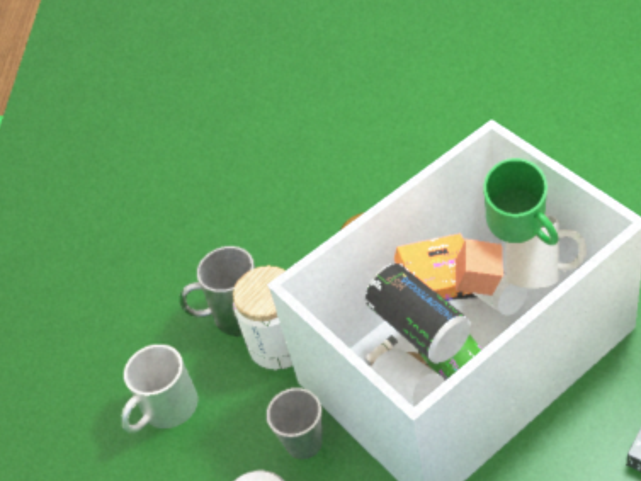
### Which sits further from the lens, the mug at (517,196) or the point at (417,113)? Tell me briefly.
The point at (417,113) is further away.

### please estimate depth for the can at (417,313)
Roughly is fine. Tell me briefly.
That's 4 feet.

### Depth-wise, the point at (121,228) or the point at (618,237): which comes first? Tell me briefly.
The point at (618,237) is closest.

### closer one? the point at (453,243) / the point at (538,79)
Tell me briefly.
the point at (453,243)

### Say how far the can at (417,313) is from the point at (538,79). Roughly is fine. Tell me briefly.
I get 2 feet.

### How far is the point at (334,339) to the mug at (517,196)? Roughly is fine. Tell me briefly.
The distance is about 1 foot.

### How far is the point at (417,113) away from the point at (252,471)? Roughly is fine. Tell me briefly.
They're about 2 feet apart.

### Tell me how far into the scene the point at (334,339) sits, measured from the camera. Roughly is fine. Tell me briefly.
It's about 4 feet away.

